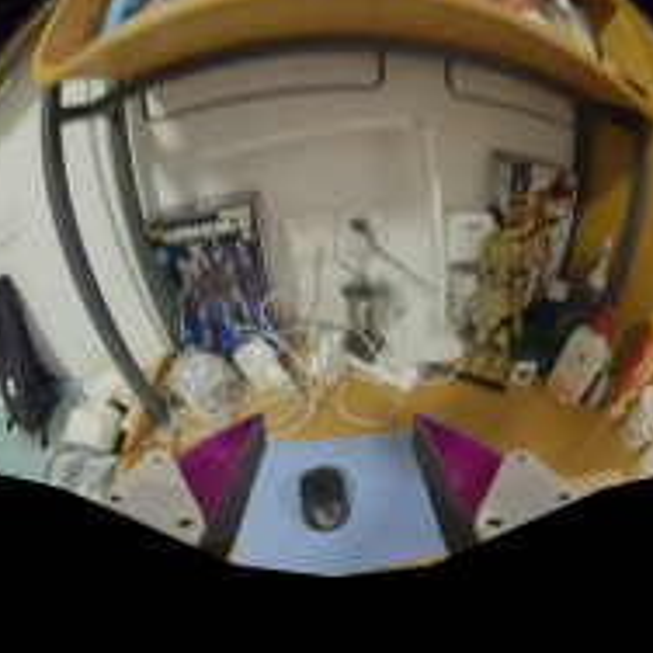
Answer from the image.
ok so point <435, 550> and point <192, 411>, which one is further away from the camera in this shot Point <192, 411>.
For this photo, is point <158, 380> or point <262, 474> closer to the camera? Point <262, 474>.
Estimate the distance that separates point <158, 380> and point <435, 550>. About 21 inches.
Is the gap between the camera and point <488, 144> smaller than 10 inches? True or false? False.
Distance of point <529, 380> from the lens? About 18 inches.
